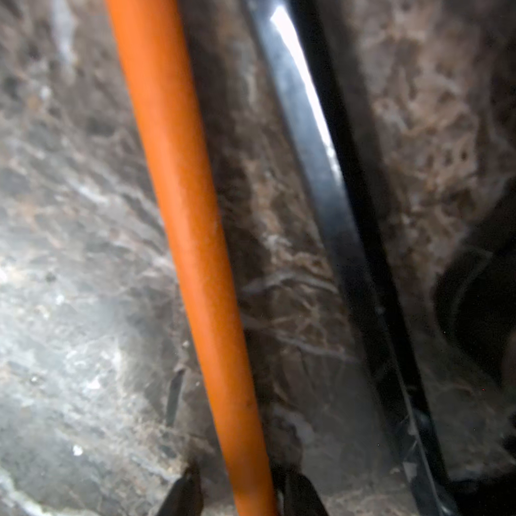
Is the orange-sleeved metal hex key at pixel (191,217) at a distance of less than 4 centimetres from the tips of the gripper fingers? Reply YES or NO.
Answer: NO
